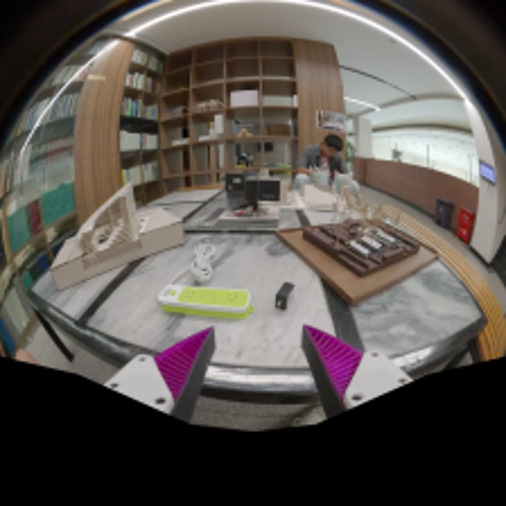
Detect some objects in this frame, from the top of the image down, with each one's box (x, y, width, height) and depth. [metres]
1. white architectural model: [52, 183, 133, 106], 0.530 m
2. white architectural model: [303, 185, 36, 25], 1.224 m
3. brown architectural model: [303, 219, 117, 59], 0.528 m
4. small black object: [276, 282, 18, 27], 0.378 m
5. green white power strip: [158, 285, 95, 34], 0.375 m

